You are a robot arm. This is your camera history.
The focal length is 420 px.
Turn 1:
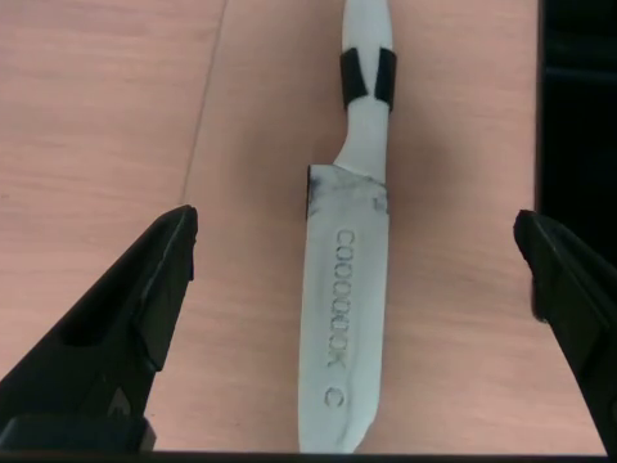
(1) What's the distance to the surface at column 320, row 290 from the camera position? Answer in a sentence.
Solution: The depth is 19.6 cm.
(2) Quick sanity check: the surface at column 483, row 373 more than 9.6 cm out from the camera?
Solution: yes
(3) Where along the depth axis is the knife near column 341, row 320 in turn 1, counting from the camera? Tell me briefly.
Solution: Roughly 19.1 cm from the viewpoint.
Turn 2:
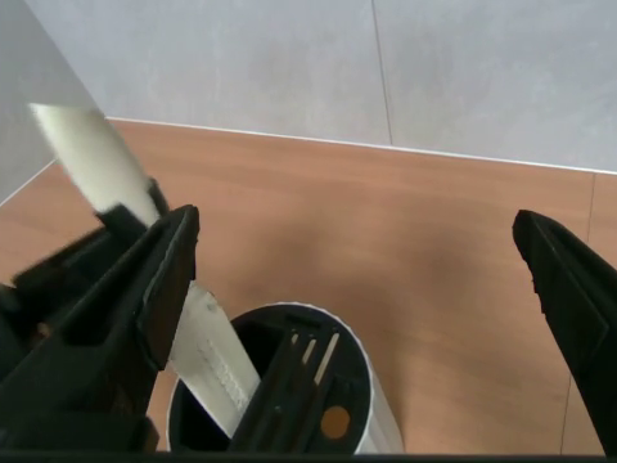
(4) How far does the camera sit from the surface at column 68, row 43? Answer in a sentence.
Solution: Its depth is about 85.1 cm.
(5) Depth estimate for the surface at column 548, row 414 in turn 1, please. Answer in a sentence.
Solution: I'd say 18.4 cm.
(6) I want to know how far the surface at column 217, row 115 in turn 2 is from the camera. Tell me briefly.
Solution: Looks like 80.6 cm.
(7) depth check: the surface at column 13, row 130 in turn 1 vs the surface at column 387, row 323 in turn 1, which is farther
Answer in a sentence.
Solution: The surface at column 13, row 130 in turn 1 is the more distant one.
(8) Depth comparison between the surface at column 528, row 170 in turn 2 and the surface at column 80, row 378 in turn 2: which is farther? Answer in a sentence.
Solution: It would be the surface at column 528, row 170 in turn 2.
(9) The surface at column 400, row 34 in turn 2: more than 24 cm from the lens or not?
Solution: yes
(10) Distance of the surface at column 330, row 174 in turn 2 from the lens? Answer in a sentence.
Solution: The surface at column 330, row 174 in turn 2 sits about 66.6 cm away.
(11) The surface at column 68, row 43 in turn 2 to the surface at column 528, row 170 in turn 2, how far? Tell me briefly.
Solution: Somewhere around 87.8 cm.
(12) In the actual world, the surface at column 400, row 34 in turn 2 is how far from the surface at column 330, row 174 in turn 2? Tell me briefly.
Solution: About 22.6 cm apart.
